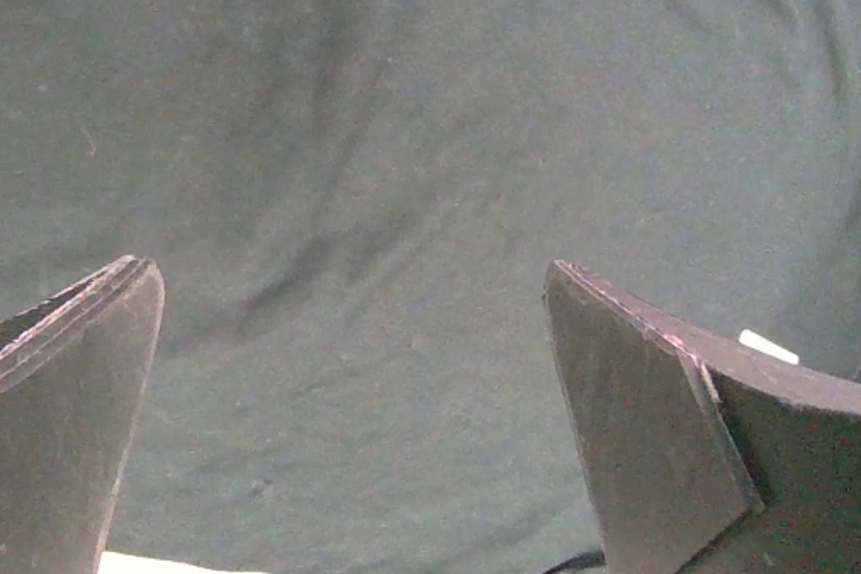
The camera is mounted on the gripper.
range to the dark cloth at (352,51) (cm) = 25.3
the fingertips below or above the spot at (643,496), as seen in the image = above
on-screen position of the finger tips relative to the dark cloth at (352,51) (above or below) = below
